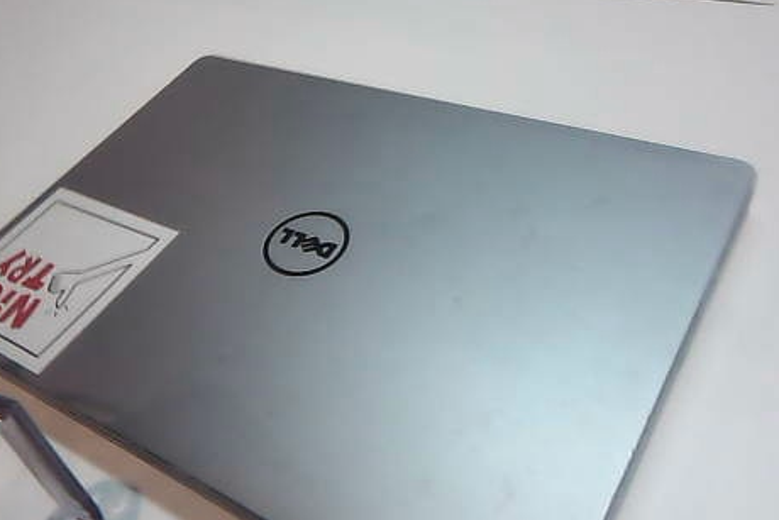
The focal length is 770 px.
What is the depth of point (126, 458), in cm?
31.4
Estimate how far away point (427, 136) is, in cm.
38.2
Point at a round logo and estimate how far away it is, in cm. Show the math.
Position in the image: (303, 243)
Endpoints: (265, 258), (349, 230)
Size in the image = sqrt((349 - 265)^2 + (258 - 230)^2) = 89 px
True size: about 4.0 cm
Depth = focal length * true size / size in the image = 770 * 4.0 / 89 = 34.6 cm
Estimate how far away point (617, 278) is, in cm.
29.9
